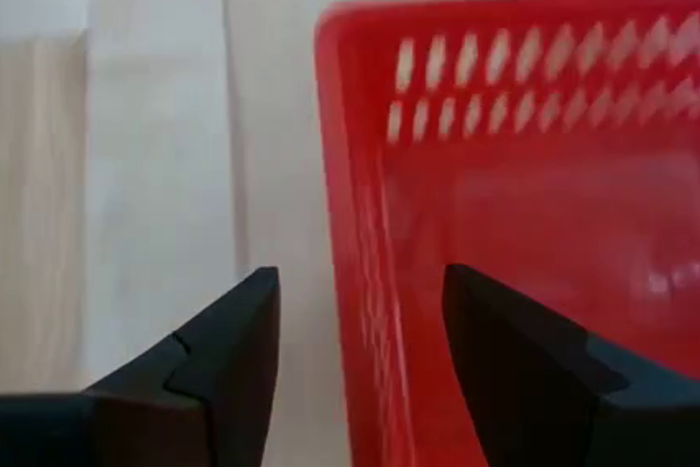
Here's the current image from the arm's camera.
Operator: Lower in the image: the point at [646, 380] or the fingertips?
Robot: the point at [646, 380]
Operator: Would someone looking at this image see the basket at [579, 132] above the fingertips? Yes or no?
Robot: yes
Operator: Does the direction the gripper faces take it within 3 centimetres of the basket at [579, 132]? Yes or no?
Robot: no
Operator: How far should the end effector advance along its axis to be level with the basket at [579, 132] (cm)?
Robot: 5.2 centimetres
